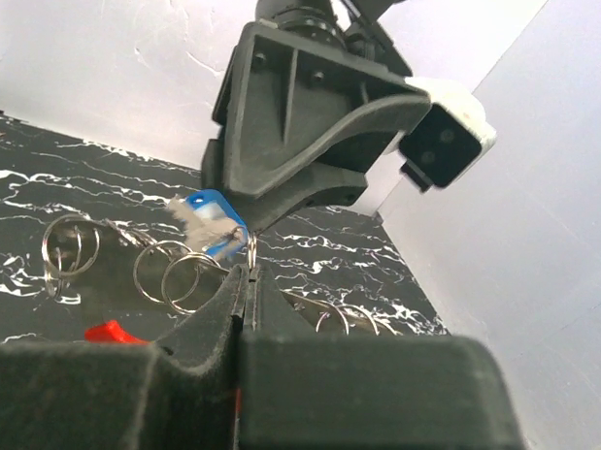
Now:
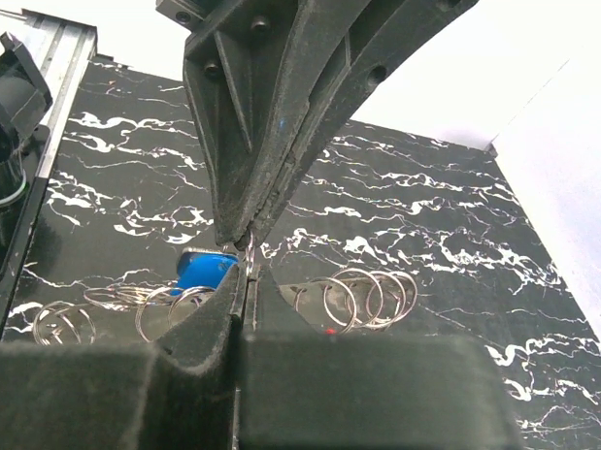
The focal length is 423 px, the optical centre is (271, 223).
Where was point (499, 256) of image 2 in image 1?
[393, 311]
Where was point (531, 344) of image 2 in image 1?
hidden
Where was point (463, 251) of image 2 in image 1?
[362, 307]
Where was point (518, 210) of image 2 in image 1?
[405, 269]
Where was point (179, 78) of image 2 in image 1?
[77, 136]
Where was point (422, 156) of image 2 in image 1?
[319, 220]
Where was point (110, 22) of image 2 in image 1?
[3, 75]
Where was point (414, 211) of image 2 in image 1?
[315, 271]
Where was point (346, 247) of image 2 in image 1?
hidden
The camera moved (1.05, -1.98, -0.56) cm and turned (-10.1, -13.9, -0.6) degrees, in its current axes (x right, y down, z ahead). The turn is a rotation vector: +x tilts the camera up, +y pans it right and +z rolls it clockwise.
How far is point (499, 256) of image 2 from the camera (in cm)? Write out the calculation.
Same point in image 1: (393, 311)
Lens distortion: small
Without the rotation = (393, 311) rotated by (10.1, 13.9, 0.6) degrees = (510, 242)
Shift in y = 242 - 256 = -14 px
Pixels from centre = 242 - 223 = 19 px
Depth = (focal length · move down - pixels from centre · move ahead) / shift = (423 · (-1.98) - 19 · (-0.56)) / (-14) = (-837.54 - (-10.64)) / (-14) = -826.9 / (-14) = 59.1 cm
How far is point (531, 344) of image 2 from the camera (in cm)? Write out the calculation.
Same point in image 1: hidden, so can't triangulate
Depth by eye ≈ 51.7 cm
